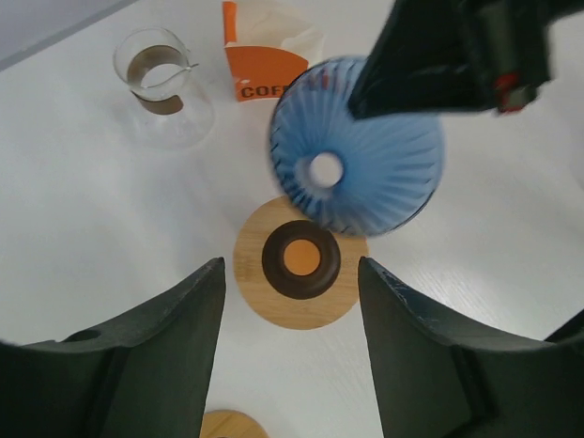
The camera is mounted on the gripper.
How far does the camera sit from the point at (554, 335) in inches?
17.5
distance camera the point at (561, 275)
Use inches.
18.1
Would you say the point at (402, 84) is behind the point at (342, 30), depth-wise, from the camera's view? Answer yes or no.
no
